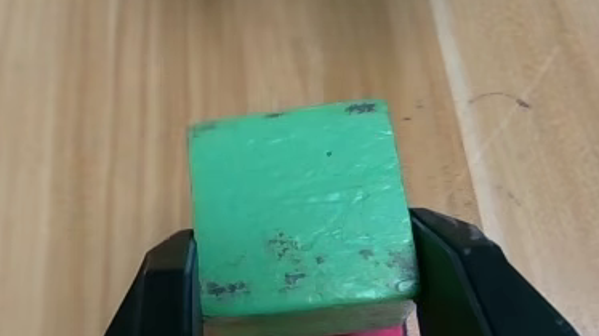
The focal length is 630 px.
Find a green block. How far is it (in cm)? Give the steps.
Position in the image: (301, 215)
Edge pixels: (196, 237), (407, 209)
Apparent size = √((407 - 196)² + (237 - 209)²) = 213 px
True size ≈ 3.8 cm
Distance from the camera = focal length × true size / apparent size = 630 × 3.8 / 213 = 11.2 cm
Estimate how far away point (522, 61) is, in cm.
24.9
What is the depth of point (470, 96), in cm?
24.5
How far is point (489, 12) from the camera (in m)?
0.261
